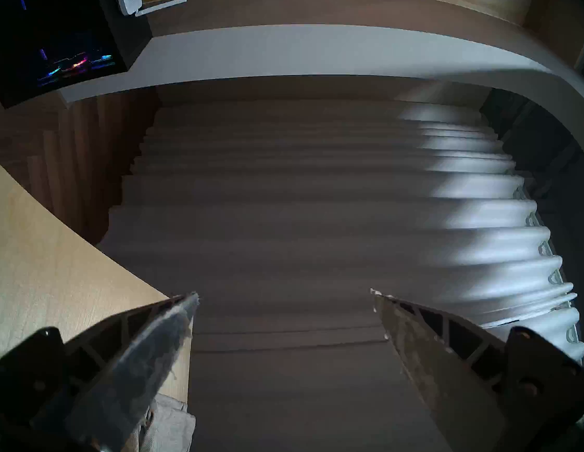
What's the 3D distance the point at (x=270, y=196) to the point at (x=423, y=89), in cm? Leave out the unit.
164.3
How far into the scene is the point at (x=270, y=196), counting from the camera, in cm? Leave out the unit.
147.5
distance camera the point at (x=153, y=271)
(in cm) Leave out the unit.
120.4
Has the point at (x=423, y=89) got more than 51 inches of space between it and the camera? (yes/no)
yes
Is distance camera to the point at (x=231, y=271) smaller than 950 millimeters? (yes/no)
no
